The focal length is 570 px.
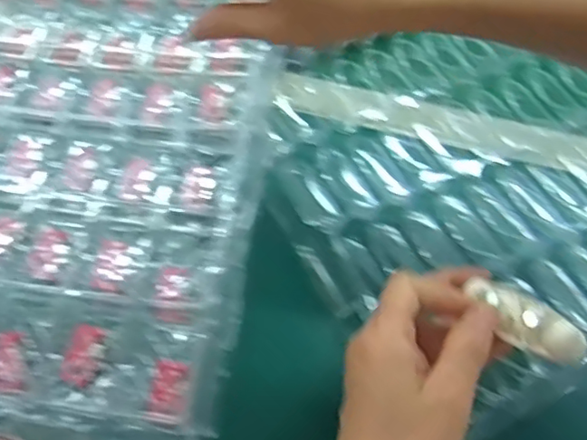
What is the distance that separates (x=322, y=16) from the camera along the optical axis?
0.294m

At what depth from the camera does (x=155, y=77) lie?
0.435 metres

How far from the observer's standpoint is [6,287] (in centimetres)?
35.1

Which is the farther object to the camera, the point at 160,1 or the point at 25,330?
the point at 160,1

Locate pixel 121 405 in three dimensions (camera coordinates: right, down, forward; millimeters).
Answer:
(-99, 107, 322)

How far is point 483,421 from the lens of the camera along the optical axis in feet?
1.204

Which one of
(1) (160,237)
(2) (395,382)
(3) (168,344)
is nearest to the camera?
(2) (395,382)

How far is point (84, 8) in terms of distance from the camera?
46.1cm

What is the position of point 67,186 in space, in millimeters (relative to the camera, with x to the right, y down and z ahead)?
(-166, -24, 402)

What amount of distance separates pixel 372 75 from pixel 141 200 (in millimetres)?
240

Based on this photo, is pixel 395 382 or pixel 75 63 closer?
pixel 395 382

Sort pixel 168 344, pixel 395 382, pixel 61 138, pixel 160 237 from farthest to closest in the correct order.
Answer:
pixel 61 138
pixel 160 237
pixel 168 344
pixel 395 382

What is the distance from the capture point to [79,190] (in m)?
0.401

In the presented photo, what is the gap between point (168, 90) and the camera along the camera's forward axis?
43.2 cm

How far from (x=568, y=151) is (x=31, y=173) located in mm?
441

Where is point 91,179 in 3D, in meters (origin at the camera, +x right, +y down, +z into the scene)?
(-0.148, -0.030, 0.405)

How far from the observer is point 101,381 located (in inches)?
12.91

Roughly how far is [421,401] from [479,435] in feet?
0.364

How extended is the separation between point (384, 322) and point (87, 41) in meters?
0.333

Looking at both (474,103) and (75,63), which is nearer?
(75,63)

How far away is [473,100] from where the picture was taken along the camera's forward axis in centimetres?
51.3

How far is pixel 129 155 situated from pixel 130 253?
82mm

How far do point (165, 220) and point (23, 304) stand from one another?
10.6 centimetres
